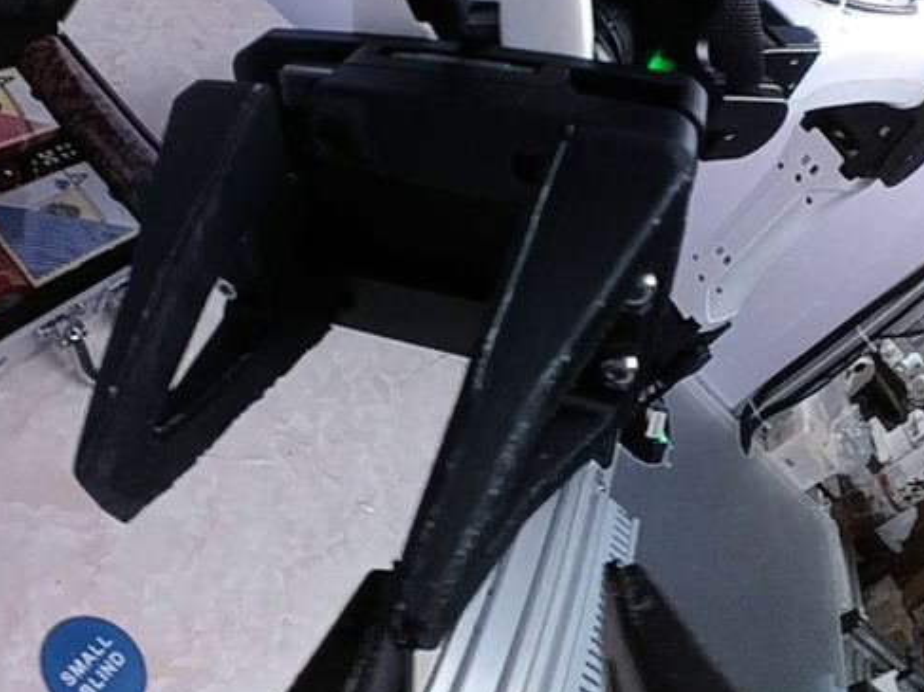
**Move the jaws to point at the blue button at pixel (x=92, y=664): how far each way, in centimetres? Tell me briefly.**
Move the gripper 17.5 cm to the left and 16.2 cm down.

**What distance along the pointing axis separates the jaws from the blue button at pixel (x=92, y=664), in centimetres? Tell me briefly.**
Close to 5.6 cm.

